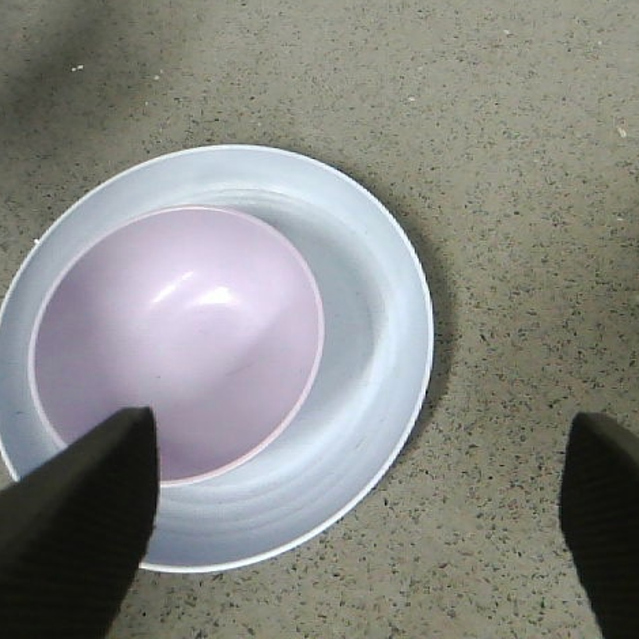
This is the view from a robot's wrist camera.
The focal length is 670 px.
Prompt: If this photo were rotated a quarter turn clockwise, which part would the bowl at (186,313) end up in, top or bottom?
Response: top

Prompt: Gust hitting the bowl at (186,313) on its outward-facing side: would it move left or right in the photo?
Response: right

